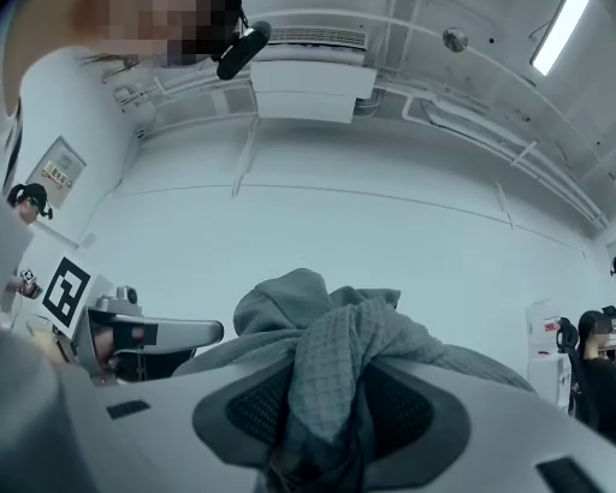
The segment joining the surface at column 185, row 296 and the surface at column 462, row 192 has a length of 8 ft.
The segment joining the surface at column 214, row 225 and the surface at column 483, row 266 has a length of 7 ft.
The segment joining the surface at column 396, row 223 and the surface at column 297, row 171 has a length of 3 ft.
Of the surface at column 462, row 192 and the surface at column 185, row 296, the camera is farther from the surface at column 462, row 192.
